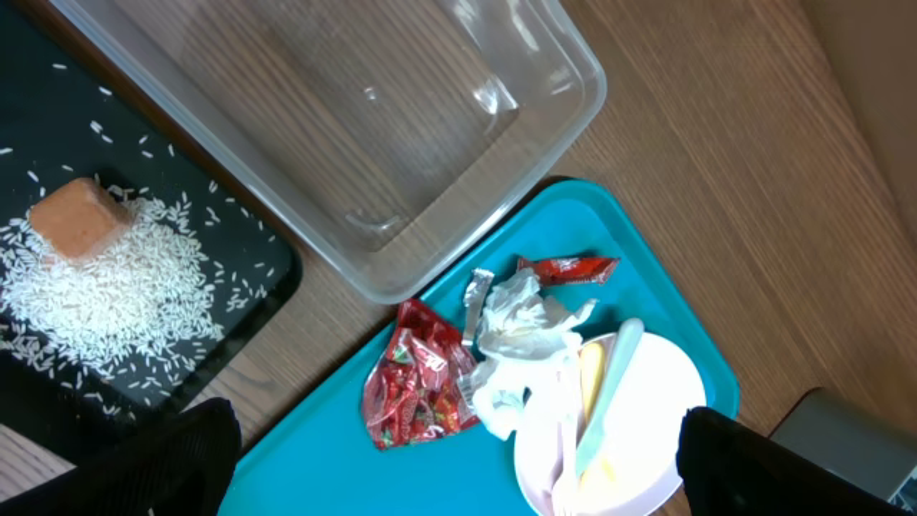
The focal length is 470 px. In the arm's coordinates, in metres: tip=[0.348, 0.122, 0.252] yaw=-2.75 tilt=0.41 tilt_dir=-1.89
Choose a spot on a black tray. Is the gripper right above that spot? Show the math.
Black tray: at (52, 98)
Spot straight below the gripper: (373, 274)
Offset right in the picture ≈ -0.181 m
Offset up in the picture ≈ 0.099 m
Picture right, in the arm's axes = (cos(yaw), sin(yaw)) = (cos(-2.75), sin(-2.75)) = (-0.924, -0.382)
Picture up, in the arm's axes = (-sin(yaw), cos(yaw)) = (0.382, -0.924)
Move = offset right × picture right + offset up × picture up = -0.181 × (-0.924, -0.382) + 0.099 × (0.382, -0.924) = (0.205, -0.022) m
Target = tip + move = (0.348, 0.122) + (0.205, -0.022) = (0.553, 0.100) m
Length of the move = √(0.205² + (-0.022)²) = 0.206 m
Lined up (within 0.02 m)? 0.206 ≥ 0.02, so no
